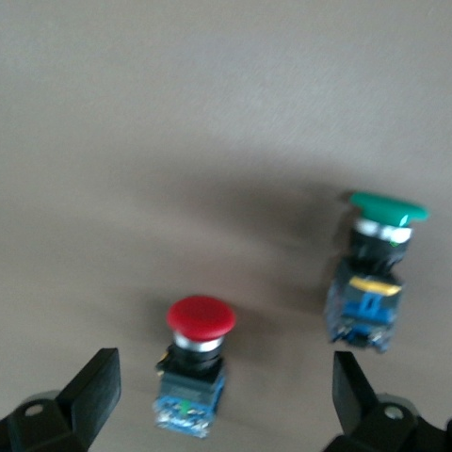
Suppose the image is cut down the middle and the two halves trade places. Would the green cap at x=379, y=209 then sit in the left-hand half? Yes
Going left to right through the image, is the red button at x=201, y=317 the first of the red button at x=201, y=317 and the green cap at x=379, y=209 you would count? Yes
